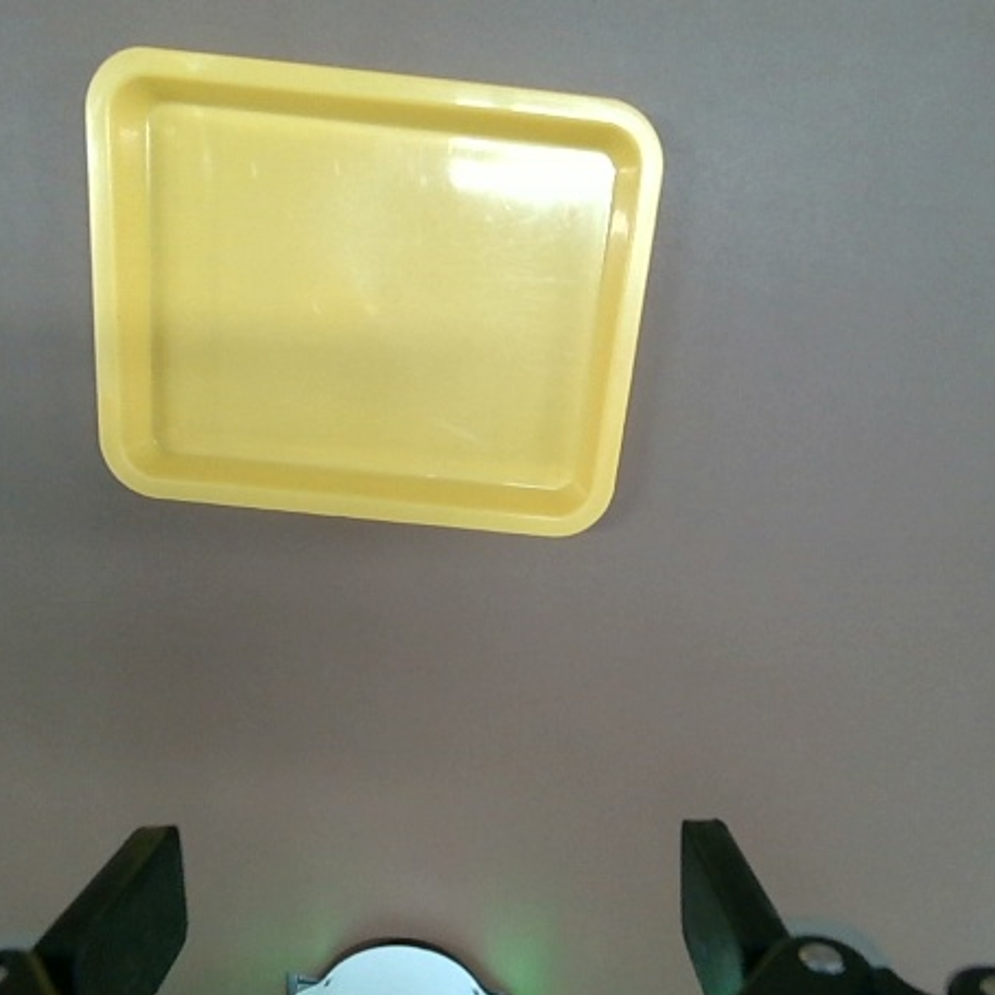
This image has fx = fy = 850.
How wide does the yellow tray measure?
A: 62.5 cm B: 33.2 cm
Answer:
B
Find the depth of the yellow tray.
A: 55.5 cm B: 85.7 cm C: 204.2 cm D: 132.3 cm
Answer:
A
